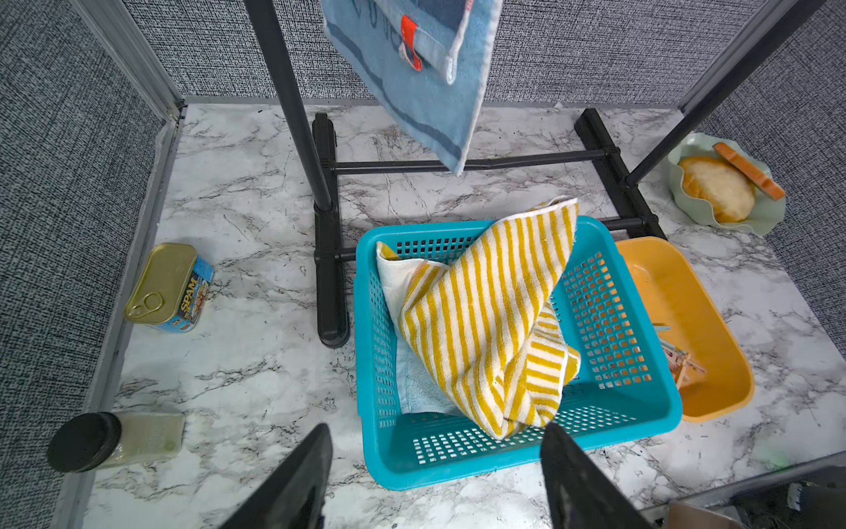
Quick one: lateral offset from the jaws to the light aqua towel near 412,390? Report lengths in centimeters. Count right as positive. -2.4
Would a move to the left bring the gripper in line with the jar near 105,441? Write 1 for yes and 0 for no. 1
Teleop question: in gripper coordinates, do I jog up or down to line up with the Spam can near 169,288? down
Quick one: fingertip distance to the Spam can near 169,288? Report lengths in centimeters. 40.0
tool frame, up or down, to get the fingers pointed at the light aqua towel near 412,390 down
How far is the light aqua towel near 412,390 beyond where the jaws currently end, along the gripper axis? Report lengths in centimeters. 19.8
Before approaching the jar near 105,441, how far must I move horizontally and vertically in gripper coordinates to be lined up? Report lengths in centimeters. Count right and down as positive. -26.3, 13.4
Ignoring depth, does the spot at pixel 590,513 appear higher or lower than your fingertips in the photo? lower
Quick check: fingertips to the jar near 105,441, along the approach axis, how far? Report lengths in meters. 0.091
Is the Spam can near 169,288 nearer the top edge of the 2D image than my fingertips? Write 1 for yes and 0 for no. 1
